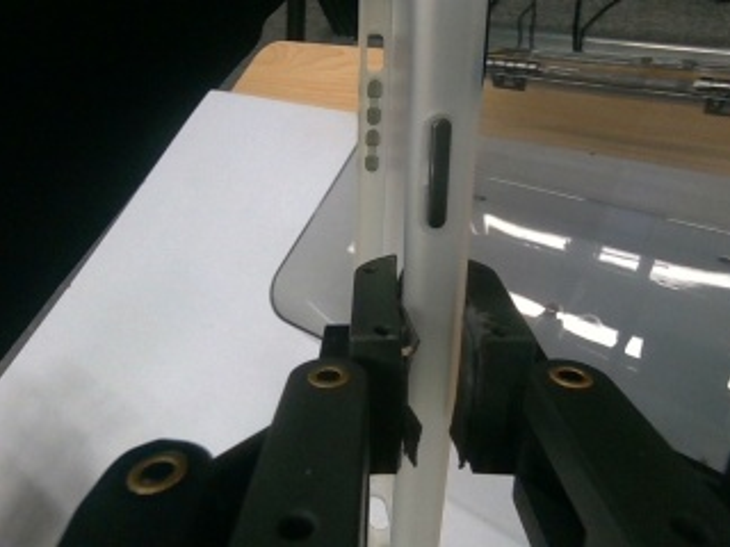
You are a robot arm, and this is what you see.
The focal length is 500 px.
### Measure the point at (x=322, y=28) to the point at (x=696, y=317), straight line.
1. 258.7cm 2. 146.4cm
2

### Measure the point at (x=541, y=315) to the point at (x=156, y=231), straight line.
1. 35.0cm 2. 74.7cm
1

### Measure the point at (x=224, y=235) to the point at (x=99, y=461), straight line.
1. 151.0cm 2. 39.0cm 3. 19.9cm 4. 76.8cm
3

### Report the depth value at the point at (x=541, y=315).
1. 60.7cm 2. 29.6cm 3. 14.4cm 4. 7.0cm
2

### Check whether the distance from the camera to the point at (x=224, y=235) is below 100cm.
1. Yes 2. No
1

